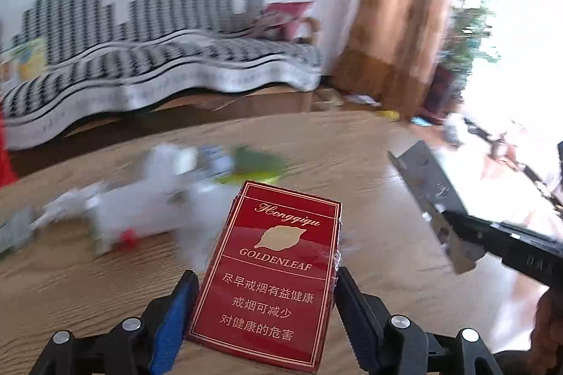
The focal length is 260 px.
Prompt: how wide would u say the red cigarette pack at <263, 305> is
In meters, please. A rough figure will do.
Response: Close to 0.05 meters.

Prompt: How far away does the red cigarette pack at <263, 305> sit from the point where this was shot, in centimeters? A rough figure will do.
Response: About 10 centimeters.

